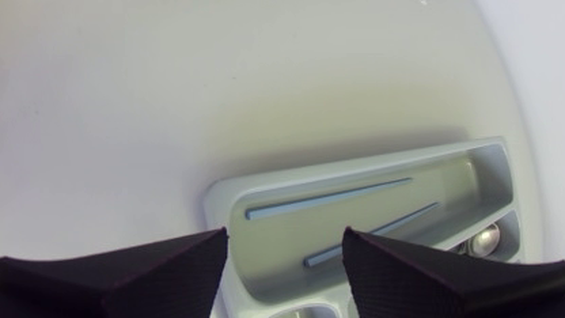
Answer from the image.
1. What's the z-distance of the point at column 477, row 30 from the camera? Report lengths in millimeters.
About 501mm.
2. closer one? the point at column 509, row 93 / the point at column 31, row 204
The point at column 31, row 204 sits closer.
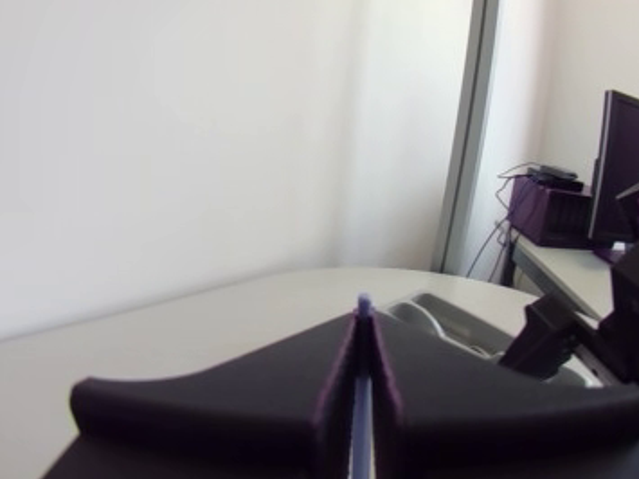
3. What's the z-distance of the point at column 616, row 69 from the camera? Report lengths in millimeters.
About 1504mm.
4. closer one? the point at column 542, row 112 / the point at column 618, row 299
The point at column 618, row 299 sits closer.
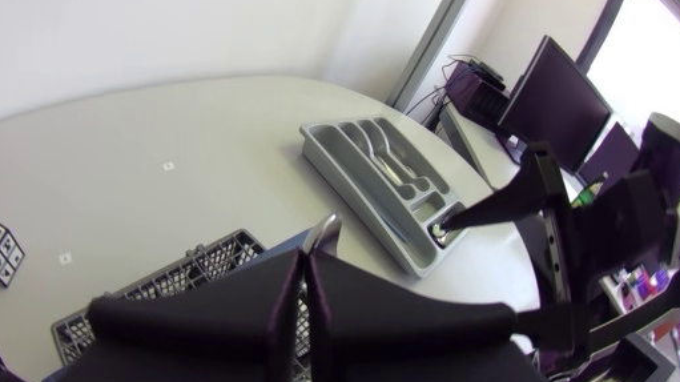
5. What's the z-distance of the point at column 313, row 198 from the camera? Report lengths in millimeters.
About 536mm.
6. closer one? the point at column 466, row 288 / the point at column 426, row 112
The point at column 466, row 288 sits closer.
